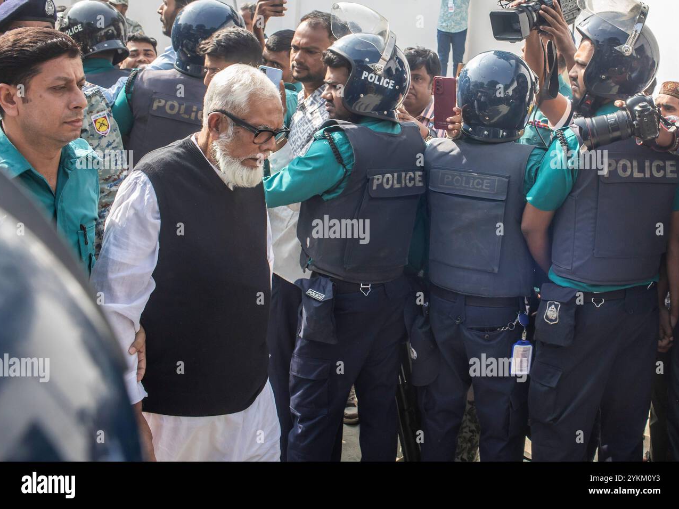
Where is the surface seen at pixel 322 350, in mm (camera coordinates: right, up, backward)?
(-75, -440, -3020)

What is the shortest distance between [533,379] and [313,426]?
3.35 ft

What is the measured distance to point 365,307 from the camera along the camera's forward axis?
3.04 metres

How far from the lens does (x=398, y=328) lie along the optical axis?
3.20 meters

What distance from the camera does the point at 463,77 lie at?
307cm

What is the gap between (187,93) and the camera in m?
3.58

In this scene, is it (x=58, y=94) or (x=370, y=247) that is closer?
(x=58, y=94)

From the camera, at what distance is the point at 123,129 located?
3.71m

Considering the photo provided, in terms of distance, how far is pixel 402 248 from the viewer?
10.2ft

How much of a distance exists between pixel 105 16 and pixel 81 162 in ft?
6.51

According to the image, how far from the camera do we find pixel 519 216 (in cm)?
298

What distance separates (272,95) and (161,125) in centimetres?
146

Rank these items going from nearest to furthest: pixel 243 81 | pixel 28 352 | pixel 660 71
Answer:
pixel 28 352
pixel 243 81
pixel 660 71

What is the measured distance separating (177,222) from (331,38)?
7.32 ft

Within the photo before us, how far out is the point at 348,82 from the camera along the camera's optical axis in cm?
304

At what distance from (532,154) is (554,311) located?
0.72m

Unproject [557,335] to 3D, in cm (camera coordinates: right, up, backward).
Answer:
(95, -35, -288)

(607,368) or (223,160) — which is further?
(607,368)

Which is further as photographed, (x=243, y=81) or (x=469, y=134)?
(x=469, y=134)

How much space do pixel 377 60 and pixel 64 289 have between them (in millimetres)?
2749

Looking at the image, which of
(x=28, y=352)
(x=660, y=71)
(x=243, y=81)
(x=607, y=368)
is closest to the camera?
(x=28, y=352)

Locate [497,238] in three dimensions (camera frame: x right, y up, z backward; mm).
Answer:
(710, 73, -2961)

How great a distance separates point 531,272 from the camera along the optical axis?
10.0 ft
